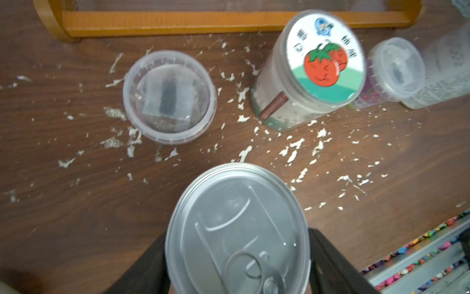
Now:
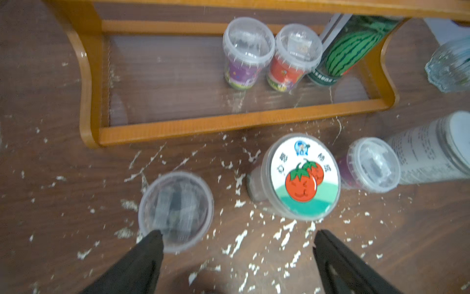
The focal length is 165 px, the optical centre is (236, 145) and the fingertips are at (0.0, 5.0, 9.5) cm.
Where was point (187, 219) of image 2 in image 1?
[184, 107]
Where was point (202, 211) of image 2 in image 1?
[202, 102]
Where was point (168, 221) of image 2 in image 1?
[161, 109]
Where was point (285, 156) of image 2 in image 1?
[304, 33]
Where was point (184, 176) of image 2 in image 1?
[179, 59]
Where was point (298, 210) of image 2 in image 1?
[318, 94]
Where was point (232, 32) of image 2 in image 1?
out of view
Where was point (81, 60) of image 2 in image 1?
out of view
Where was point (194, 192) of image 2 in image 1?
[192, 80]
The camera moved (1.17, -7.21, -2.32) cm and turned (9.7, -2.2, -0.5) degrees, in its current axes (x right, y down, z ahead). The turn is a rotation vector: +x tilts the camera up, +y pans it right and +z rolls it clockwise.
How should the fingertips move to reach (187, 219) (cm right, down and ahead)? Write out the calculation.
Same point in image 1: (184, 107)
Lens distortion: small, but non-square pixels can throw off triangulation
Depth ≈ 15.9 cm
Right of the camera ≈ -4.8 cm
Down from the camera ≈ 6.7 cm
From the fingertips = (right, down, depth) - fingertips = (-4.8, 6.7, 15.9) - (0.0, 5.0, 9.5) = (-4.8, 1.7, 6.4) cm
Between the fingers? no
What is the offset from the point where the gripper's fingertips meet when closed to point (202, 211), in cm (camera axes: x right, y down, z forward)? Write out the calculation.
Same point in image 1: (202, 102)
Lens distortion: small, but non-square pixels can throw off triangulation
Depth ≈ 16.3 cm
Right of the camera ≈ -3.4 cm
Down from the camera ≈ 6.1 cm
From the fingertips = (right, down, depth) - fingertips = (-3.4, 6.1, 16.3) - (0.0, 5.0, 9.5) = (-3.4, 1.1, 6.8) cm
Between the fingers? no
